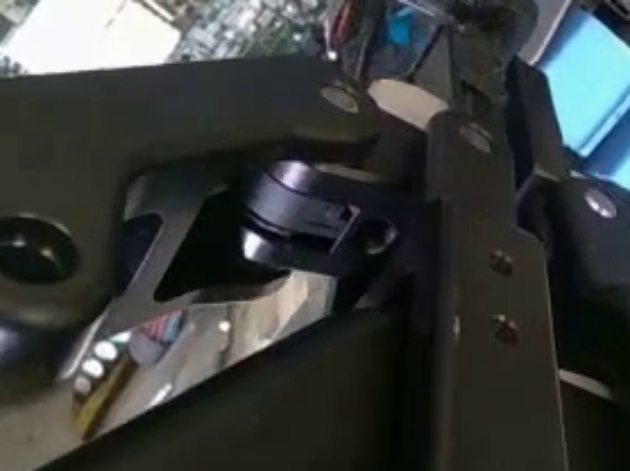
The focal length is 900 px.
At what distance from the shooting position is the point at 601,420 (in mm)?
88

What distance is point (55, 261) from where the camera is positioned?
77 mm

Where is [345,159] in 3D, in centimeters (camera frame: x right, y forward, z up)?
(0.4, 10.7, 0.9)

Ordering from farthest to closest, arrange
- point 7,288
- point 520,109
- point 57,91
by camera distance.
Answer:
point 520,109
point 57,91
point 7,288

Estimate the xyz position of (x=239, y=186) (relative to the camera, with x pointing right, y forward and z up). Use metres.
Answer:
(-0.008, 0.106, 0.006)

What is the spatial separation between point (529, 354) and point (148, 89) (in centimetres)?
4.8

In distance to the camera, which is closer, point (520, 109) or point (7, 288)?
point (7, 288)

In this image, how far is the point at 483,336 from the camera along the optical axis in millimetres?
82

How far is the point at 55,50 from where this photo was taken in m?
0.31

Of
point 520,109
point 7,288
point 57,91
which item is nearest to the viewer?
point 7,288

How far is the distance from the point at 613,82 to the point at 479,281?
0.403ft

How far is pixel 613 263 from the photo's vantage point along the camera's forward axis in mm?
107

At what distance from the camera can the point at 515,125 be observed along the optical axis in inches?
5.36

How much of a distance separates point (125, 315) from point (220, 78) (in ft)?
0.09

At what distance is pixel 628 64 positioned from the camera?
191 mm

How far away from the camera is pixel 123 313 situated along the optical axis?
9.9cm

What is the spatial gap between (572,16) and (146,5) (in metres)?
0.17

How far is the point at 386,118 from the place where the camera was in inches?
4.69

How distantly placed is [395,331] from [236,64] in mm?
39

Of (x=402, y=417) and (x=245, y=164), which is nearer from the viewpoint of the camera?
(x=402, y=417)

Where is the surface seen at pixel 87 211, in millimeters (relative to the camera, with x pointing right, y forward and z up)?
(-19, 80, 2)

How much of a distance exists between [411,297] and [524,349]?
1.4 centimetres
